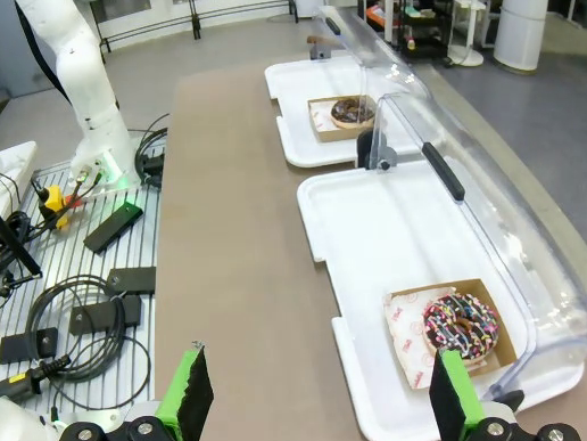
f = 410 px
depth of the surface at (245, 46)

Depth: 342 centimeters.

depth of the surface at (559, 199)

Depth: 193 centimeters.

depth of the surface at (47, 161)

Depth: 251 centimeters.

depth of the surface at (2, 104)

Depth: 352 centimeters.

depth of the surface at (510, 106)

Depth: 261 centimeters.

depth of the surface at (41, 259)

Depth: 86 centimeters.

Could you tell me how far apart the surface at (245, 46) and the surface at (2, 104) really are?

Best guess: 268 centimeters.

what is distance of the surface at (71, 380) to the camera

Around 63 centimeters.

